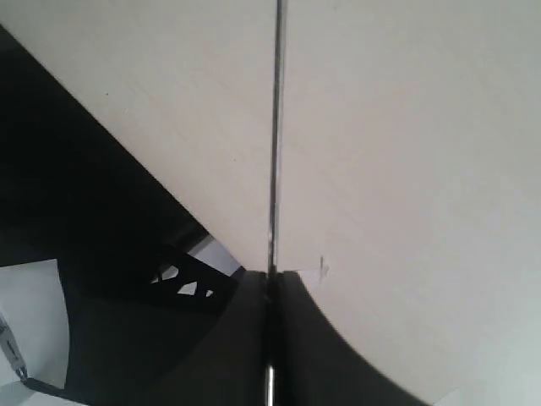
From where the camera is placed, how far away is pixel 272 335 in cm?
11.0

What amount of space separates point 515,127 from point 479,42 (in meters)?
0.05

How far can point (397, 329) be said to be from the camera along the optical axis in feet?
0.85

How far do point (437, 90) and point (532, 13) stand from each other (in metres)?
0.06

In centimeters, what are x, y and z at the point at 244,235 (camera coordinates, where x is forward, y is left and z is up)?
(26.1, 1.5, -3.1)

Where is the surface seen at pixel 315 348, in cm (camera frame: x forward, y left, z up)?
(7.8, -0.9, -3.0)

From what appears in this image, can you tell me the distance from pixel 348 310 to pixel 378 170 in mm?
91

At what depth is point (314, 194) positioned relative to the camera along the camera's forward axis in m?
0.25

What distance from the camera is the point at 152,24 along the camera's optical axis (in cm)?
24.3

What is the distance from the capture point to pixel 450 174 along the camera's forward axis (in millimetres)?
237

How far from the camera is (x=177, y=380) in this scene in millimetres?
67

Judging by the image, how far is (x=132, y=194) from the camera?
0.999 ft

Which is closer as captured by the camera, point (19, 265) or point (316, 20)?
point (316, 20)

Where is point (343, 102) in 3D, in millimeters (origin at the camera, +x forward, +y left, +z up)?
(237, -42, 48)

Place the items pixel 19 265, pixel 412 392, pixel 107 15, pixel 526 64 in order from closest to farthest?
pixel 526 64
pixel 107 15
pixel 412 392
pixel 19 265

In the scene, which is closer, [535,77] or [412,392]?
[535,77]

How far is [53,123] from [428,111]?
231 mm

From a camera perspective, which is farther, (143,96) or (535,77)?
(143,96)

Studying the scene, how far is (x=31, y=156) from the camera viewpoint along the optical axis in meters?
0.30

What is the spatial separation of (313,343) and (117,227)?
298mm

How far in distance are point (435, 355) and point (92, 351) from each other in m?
0.27

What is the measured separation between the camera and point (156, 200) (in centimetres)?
28.9

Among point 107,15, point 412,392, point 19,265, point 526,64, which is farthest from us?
point 19,265
